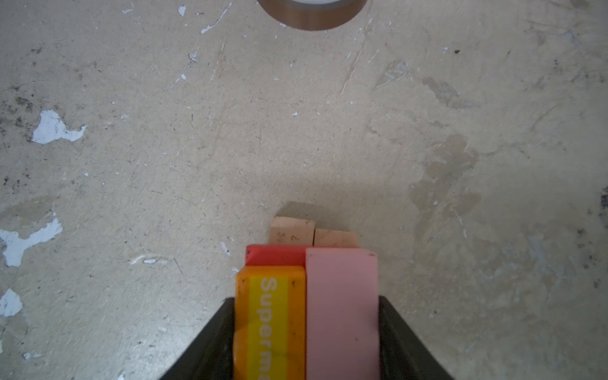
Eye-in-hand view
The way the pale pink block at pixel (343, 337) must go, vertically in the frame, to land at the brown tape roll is up.
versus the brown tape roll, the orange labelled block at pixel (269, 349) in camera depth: closer
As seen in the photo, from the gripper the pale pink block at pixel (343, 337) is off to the right.
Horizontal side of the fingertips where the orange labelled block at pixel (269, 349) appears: left
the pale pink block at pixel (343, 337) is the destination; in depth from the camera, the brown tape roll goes closer
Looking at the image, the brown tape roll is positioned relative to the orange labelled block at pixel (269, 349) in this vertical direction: up.
